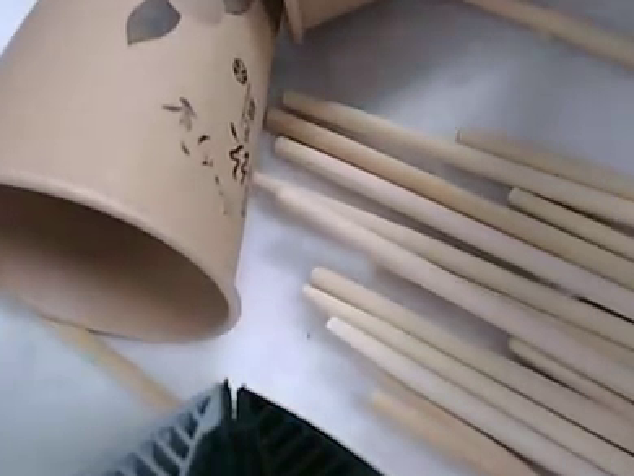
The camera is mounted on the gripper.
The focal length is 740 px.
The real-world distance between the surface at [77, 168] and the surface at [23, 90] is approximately two centimetres.
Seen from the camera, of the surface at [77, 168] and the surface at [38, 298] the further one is the surface at [38, 298].
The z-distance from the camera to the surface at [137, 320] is sixteen centimetres.
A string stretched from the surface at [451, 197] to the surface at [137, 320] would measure seven centimetres.
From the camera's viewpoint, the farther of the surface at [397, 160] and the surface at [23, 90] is the surface at [397, 160].
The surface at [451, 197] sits sixteen centimetres from the camera.
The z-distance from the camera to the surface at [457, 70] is seventeen centimetres.
